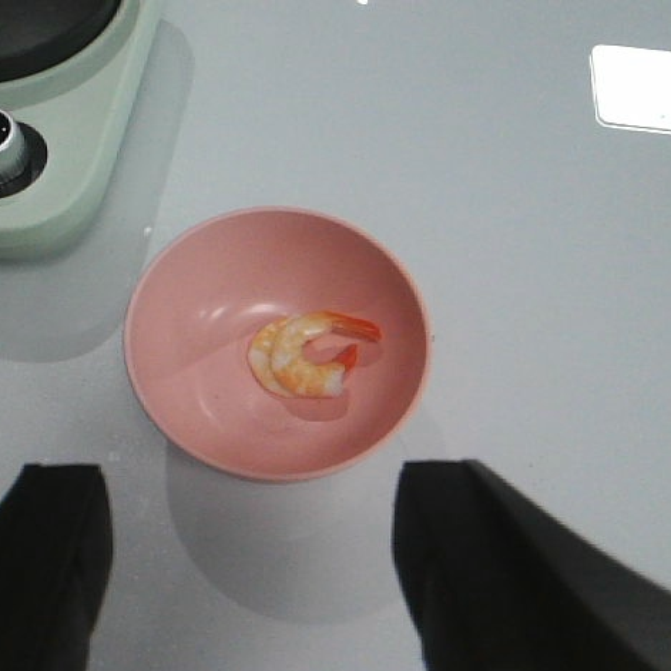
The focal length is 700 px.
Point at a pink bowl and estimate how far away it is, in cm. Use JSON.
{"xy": [251, 267], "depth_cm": 35.2}
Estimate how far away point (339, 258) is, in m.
0.343
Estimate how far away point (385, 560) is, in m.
0.319
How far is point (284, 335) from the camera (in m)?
0.347
